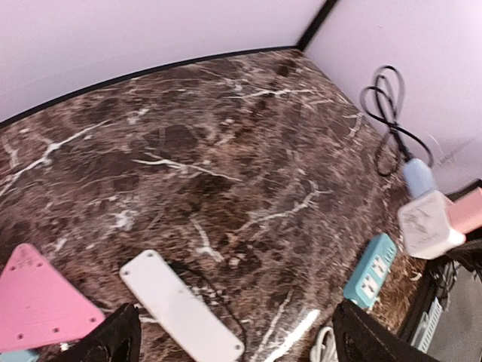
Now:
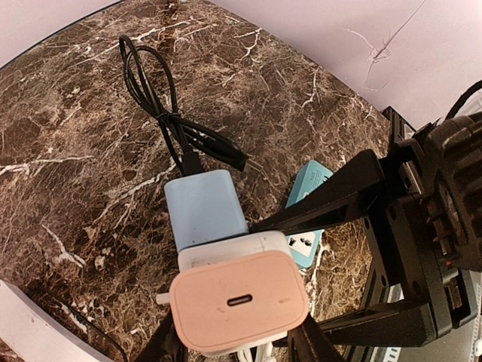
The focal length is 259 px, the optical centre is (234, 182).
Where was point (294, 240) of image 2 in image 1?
[364, 285]
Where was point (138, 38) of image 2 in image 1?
[277, 94]
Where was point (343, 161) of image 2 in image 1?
[400, 240]
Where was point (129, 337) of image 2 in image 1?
[239, 325]
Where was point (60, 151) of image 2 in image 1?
[215, 166]
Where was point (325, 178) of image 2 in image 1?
[390, 249]
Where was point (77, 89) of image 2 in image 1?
[232, 120]
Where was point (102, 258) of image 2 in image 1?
[237, 260]
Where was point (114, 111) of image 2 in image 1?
[259, 150]
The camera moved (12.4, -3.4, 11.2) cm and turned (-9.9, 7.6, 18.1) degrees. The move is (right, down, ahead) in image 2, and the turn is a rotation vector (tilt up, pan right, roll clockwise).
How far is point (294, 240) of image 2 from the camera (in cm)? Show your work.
In image 1: (364, 285)
Lens distortion: too large to triangulate
Depth: about 30.1 cm
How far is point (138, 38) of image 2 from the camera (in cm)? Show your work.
In image 1: (277, 94)
Lens distortion: too large to triangulate
Depth: about 41.5 cm
